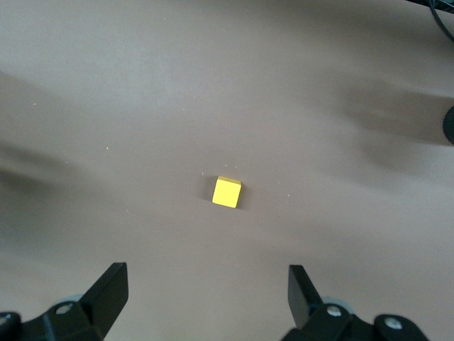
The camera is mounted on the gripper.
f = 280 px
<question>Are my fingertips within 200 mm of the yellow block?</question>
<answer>nope</answer>
